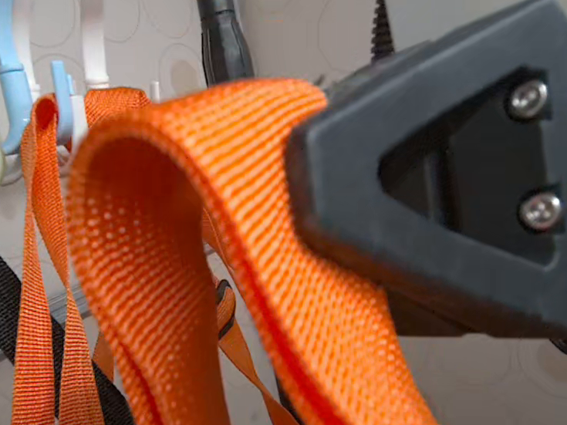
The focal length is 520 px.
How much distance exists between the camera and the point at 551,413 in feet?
2.450

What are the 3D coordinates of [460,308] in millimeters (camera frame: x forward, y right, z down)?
(99, 31, 17)

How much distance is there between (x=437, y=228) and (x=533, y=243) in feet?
0.109

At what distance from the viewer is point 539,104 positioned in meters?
0.113

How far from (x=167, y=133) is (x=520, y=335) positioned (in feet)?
0.271

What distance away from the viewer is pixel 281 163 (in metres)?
0.075

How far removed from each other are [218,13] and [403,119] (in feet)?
0.977

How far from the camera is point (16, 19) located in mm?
235

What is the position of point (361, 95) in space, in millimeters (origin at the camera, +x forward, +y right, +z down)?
(83, 11, -16)

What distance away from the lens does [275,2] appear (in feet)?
2.754

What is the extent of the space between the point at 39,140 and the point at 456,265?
18.2 cm

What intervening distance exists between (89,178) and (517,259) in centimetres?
7.8

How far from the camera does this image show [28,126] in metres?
0.220

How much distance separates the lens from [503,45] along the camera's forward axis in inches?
4.22

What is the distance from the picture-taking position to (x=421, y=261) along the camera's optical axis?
0.286 feet

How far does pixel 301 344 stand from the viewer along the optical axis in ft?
0.227

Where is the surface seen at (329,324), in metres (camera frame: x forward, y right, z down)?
(0.075, 0.006, 0.015)
